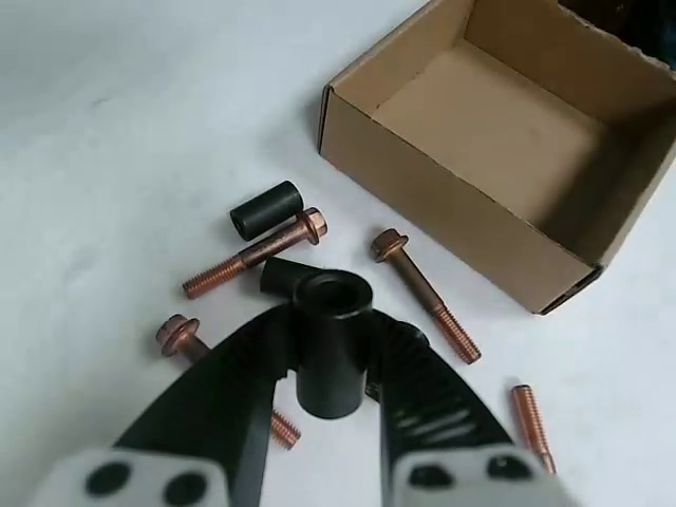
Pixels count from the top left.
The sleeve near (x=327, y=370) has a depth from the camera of 5.0 inches.
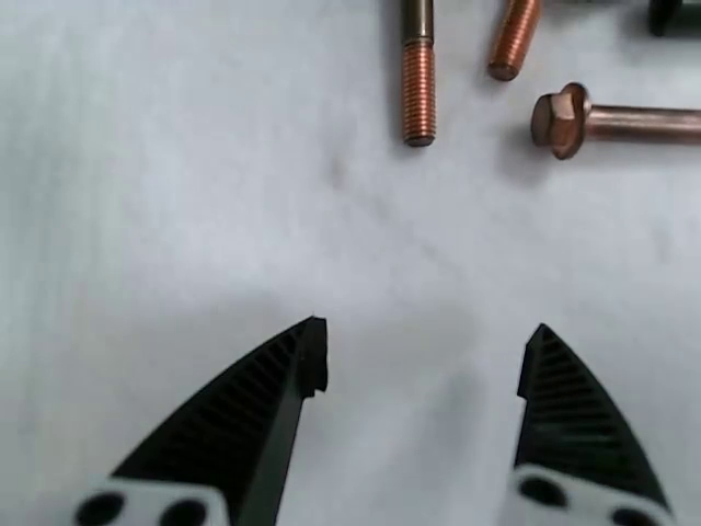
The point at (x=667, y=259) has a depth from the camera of 5.3 inches.
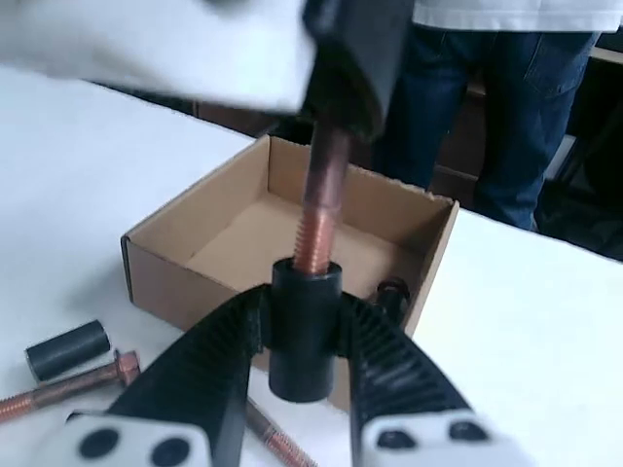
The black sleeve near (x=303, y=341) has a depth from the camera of 4.9 inches.
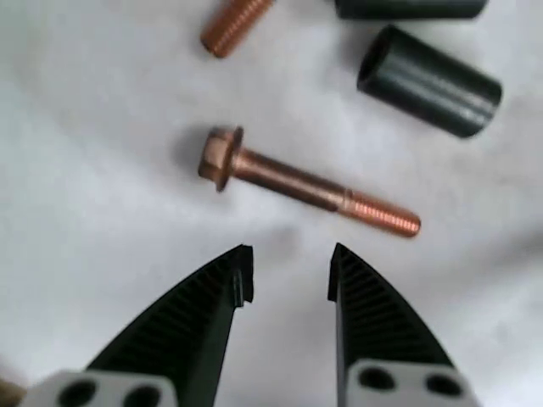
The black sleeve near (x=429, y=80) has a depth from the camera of 3.9 inches.
